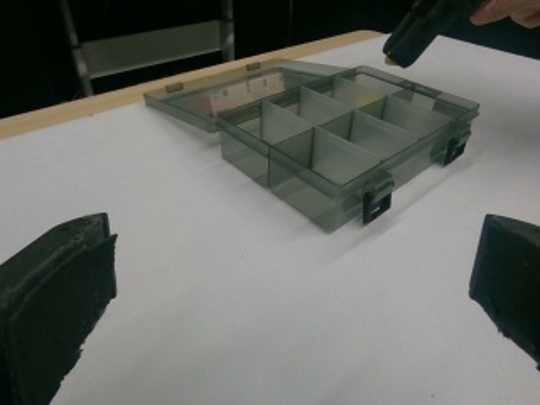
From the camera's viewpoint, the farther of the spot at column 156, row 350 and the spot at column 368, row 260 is the spot at column 368, row 260.
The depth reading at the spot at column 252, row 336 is 19.5 centimeters.
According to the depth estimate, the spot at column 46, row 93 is 121.7 centimeters from the camera.
